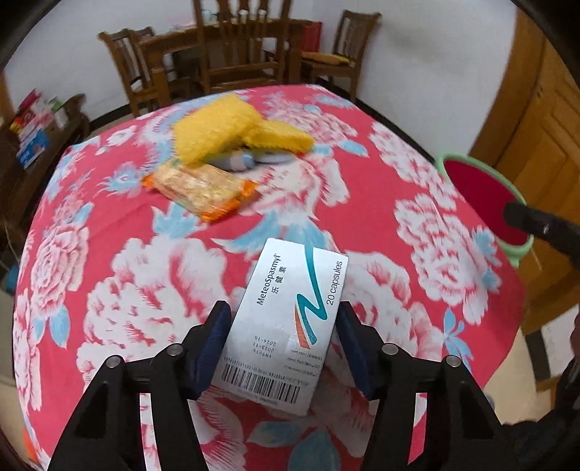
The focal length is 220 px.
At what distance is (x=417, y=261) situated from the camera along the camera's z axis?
0.159m

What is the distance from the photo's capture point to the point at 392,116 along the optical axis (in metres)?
1.238

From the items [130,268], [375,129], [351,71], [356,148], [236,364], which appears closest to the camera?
[236,364]

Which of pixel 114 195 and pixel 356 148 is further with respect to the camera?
pixel 356 148

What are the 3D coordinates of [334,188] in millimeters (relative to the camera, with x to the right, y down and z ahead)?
(45, -54, 197)

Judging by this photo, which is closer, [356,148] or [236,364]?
[236,364]

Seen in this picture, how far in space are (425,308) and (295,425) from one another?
0.391ft

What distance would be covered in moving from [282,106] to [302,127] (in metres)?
0.084

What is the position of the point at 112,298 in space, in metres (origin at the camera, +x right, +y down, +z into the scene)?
(-0.130, 0.038, 0.127)

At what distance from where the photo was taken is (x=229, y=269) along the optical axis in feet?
0.485

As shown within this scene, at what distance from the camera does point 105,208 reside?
0.573 feet

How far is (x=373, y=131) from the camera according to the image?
0.280m

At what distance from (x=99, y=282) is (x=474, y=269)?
33.2cm

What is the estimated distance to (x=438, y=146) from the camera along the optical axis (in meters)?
0.990

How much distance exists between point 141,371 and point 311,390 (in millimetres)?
74

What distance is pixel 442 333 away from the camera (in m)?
0.126

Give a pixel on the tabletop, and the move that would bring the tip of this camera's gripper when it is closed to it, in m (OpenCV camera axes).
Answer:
(363,202), offset (0.070, -0.076, 0.060)

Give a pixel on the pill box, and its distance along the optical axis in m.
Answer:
(286,326), 0.105 m

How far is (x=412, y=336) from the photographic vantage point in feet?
0.415
